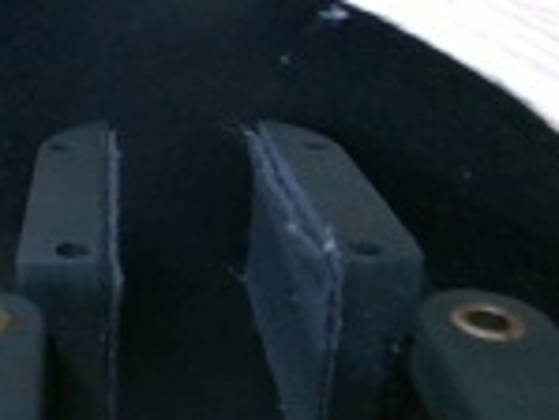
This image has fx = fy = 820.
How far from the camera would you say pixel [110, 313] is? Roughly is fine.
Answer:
7 centimetres.
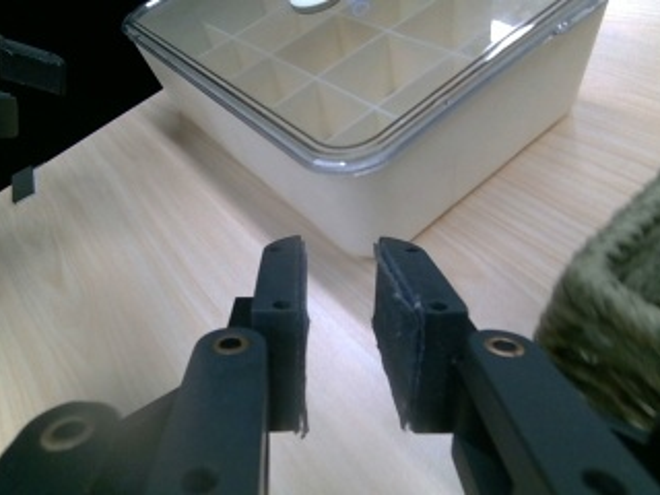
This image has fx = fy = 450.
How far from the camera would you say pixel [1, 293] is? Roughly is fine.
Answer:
30 centimetres.
